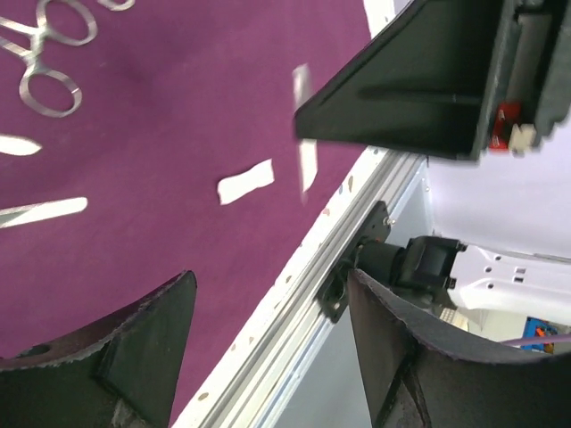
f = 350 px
Question: As seen in the photo, which lies farther from the camera: the spot at (71, 345) or the spot at (88, 169)?
Answer: the spot at (88, 169)

Question: What's the depth to the spot at (437, 218)? In inches, please.
Answer: 30.4in

Question: How far off is the spot at (526, 242) from whoever took this picture? In inches, please.
Answer: 26.9in

Question: What is the distance between the camera and the spot at (192, 349)? In inches, please.
Answer: 11.9in

Question: Let me check the distance from the spot at (437, 218) to the spot at (526, 242). In inches, please.
Answer: 6.8in

